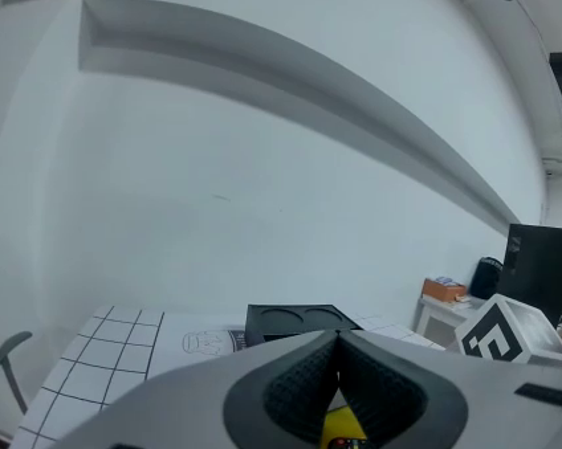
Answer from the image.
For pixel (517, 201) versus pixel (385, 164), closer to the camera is pixel (385, 164).
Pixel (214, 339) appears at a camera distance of 39.7 cm.
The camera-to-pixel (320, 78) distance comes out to 55.6 cm.
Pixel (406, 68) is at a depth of 53.4 cm.
